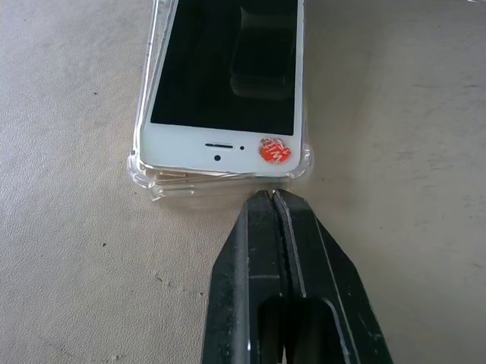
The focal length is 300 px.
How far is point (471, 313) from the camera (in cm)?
8.8
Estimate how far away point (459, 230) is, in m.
0.099
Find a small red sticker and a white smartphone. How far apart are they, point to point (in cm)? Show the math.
Small red sticker: at (272, 149), depth ≈ 10.2 cm
White smartphone: at (225, 105), depth ≈ 10.8 cm
Difference in the image plane ≈ 2.3 cm
Depth difference = 10.8 − 10.2 = 0.6 cm
Distance = √(difference in the image plane² + depth difference²) = √(2.3² + 0.6²) = 2.4 cm
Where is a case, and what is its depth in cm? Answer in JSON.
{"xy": [159, 181], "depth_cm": 10.4}
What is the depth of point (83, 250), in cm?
10.1
